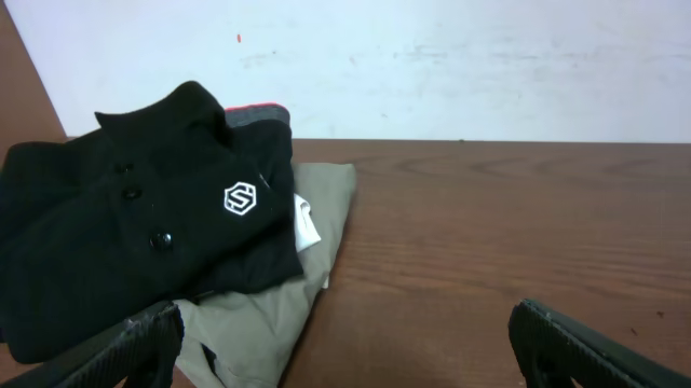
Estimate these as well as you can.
How deep is the small white hexagon logo relative to the fingertips, in the gripper's pointing direction (millimeters)?
roughly 141 millimeters

how much left or right till im lined up with the small white hexagon logo
Report lengths in millimeters.
71 millimeters left

